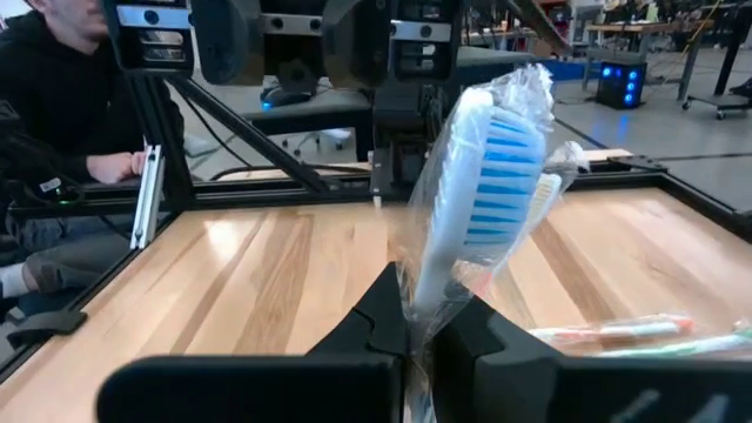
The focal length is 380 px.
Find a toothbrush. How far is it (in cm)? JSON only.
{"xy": [491, 166], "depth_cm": 6.7}
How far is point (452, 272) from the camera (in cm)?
7.3
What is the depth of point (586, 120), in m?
3.868
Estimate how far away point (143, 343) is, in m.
0.337
